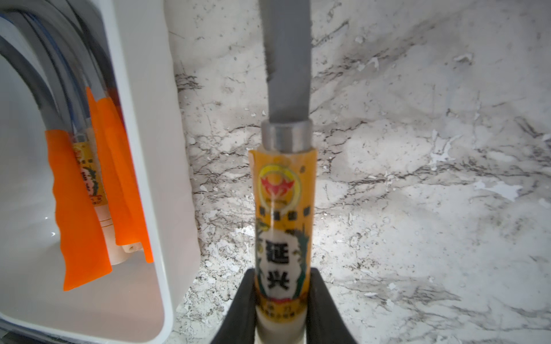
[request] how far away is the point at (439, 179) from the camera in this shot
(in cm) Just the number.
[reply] 16.2
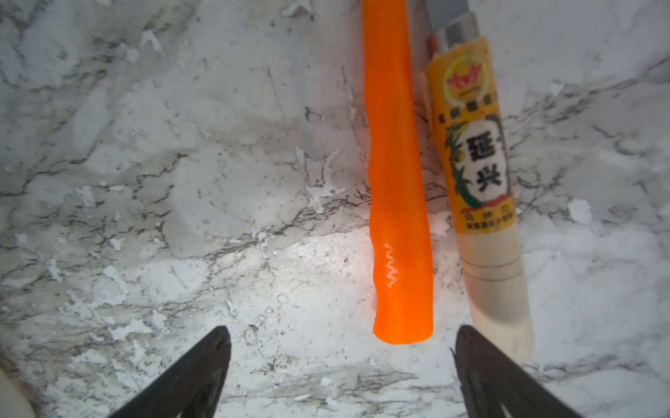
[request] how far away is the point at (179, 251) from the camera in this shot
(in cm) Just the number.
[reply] 12.6
